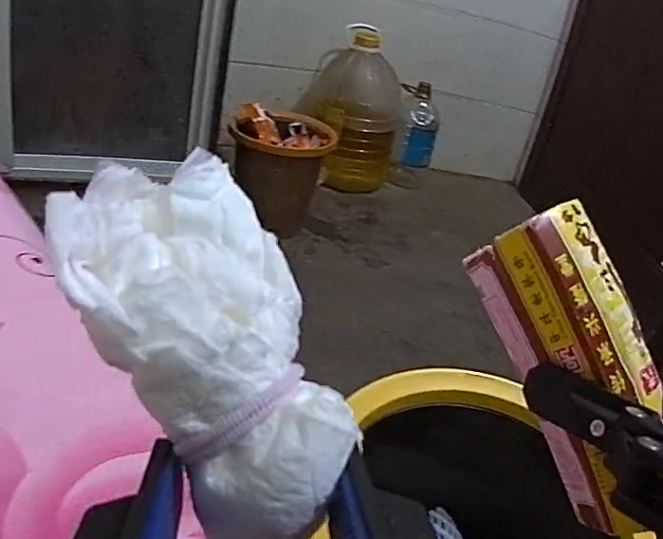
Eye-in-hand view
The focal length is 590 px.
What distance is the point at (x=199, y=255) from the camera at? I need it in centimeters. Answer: 10.4 centimeters
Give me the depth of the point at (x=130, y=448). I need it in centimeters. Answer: 27.9 centimeters
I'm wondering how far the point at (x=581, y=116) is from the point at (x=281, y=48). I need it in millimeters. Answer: 1023 millimeters
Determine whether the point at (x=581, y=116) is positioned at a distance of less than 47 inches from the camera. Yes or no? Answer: No
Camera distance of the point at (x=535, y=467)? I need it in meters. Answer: 0.456 meters
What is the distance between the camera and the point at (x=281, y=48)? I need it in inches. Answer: 69.7 inches
